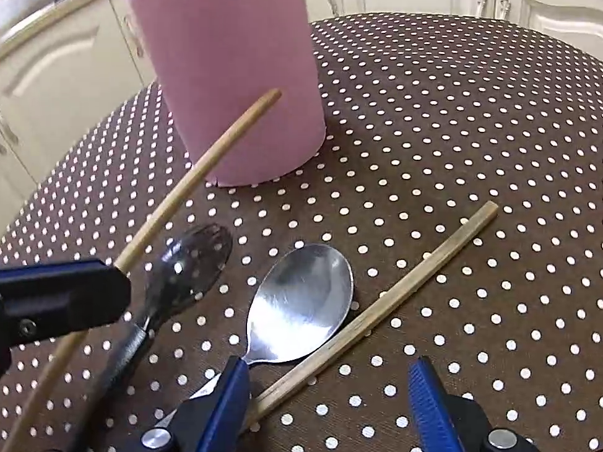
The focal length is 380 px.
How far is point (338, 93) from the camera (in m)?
0.235
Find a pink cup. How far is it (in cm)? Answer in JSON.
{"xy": [226, 34], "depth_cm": 12.2}
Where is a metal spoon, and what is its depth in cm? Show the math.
Position in the image: (301, 303)
Opposite edges: (275, 363), (327, 245)
Size in the image = sqrt((327 - 275)**2 + (363 - 245)**2) = 129 px
True size ~ 5.1 cm
Distance from the camera = focal length * true size / size in the image = 380 * 5.1 / 129 = 15.0 cm
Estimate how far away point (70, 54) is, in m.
0.692
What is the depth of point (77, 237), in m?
0.188
